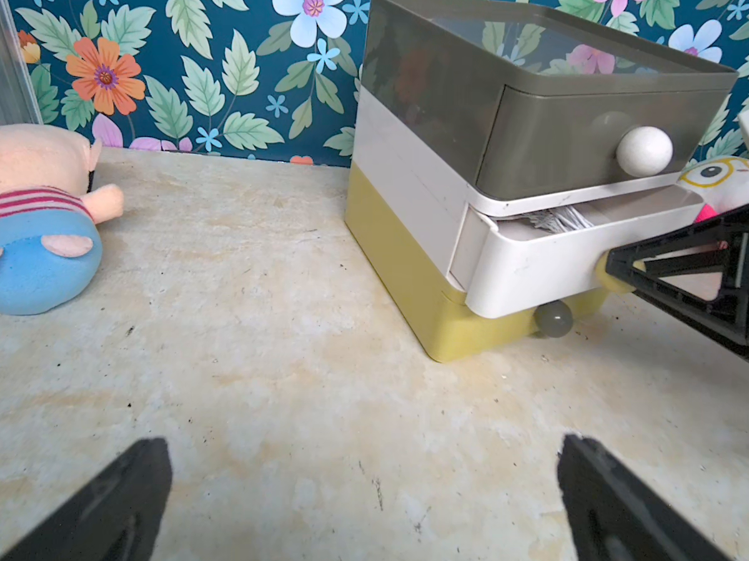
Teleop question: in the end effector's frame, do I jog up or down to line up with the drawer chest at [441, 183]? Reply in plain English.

In the gripper's own frame, the vertical direction toward the drawer chest at [441, 183] is down.

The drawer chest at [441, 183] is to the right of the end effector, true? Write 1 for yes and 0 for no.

1

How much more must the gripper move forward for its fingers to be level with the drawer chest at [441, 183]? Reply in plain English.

In the gripper's forward direction, the gap from the tips to the drawer chest at [441, 183] measures 20.7 cm.

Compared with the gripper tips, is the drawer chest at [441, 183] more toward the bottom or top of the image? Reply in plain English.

The drawer chest at [441, 183] is closer to the top edge than the gripper tips.

